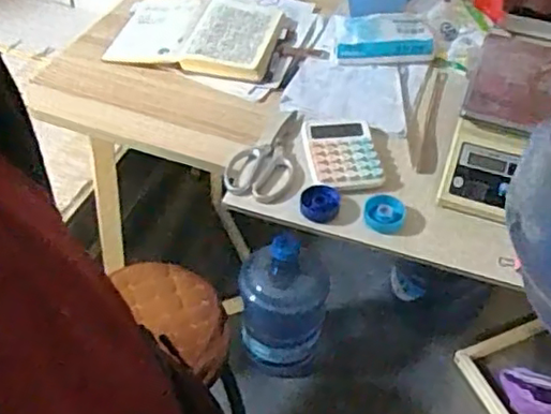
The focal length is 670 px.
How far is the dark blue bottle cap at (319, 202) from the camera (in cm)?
94.4
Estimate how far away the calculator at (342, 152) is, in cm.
101.7
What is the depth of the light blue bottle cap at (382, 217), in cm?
94.2
